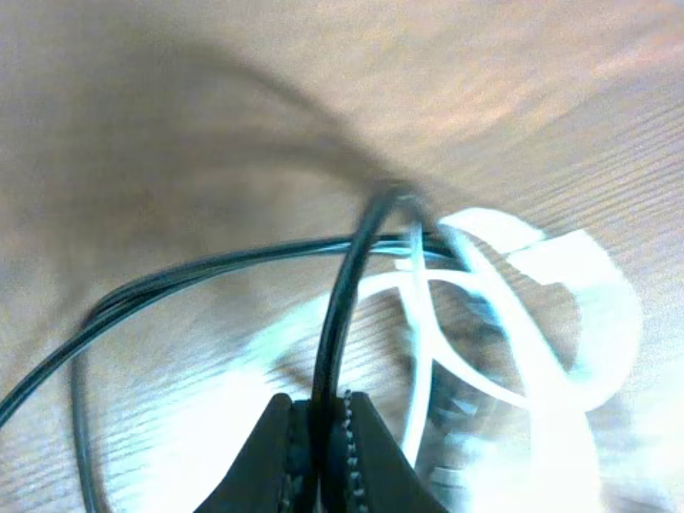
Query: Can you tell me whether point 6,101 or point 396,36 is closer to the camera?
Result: point 6,101
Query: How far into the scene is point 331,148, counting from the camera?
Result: 197 mm
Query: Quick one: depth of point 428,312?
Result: 204 mm
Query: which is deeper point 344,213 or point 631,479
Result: point 631,479
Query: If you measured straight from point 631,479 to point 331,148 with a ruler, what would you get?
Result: 216 mm
